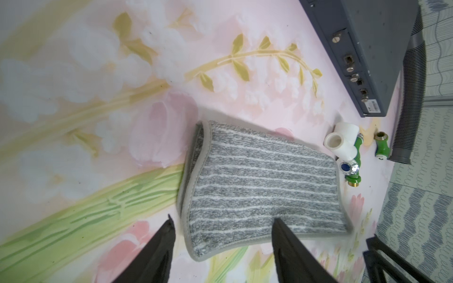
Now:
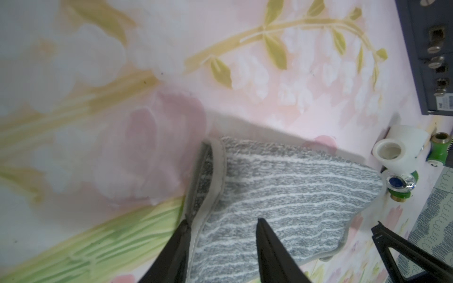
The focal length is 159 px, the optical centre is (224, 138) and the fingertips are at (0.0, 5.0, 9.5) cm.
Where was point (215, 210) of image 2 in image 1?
[205, 164]
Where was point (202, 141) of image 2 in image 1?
[196, 123]
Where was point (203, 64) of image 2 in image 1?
[196, 77]
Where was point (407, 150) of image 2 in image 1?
[345, 139]
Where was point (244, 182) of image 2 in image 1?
[223, 146]
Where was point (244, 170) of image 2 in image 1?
[223, 138]
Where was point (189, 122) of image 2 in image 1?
[187, 112]
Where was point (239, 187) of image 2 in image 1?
[220, 149]
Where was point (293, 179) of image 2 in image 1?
[260, 154]
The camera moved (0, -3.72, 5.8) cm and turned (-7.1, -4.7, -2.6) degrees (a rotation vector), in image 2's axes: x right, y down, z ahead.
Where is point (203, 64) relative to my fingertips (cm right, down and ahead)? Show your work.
In image 1: (196, 77)
Lens distortion: small, but non-square pixels can throw off triangulation
Depth ≈ 10.1 cm
Right of the camera ≈ -1.3 cm
Down from the camera ≈ -4.4 cm
From the fingertips = (right, down, depth) − fingertips = (-1.3, -4.4, 10.1) − (0.0, 5.0, 9.5) = (-1.3, -9.4, 0.6) cm
Would the fingertips close on that exact spot? no
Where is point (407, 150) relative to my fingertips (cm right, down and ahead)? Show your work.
In image 1: (345, 139)
Lens distortion: small
With the camera's turn undone = (345, 139) rotated by (7.1, 4.7, 2.6) degrees = (368, 125)
Disparity in x = 368 − 407 = -39 px
Pixels from centre = 368 − 224 = 144 px
Depth = (focal length × move right − pixels from centre × move ahead) ÷ disparity = (159 × 0 − 144 × 5.8) ÷ (-39) = (0 − 835.2) ÷ (-39) = -835.2 ÷ (-39) = 21.4 cm
Right of the camera ≈ 24.8 cm
Down from the camera ≈ 1.6 cm
From the fingertips = (right, down, depth) − fingertips = (24.8, 1.6, 21.4) − (0.0, 5.0, 9.5) = (24.8, -3.4, 11.9) cm
Would the fingertips close on that exact spot? no
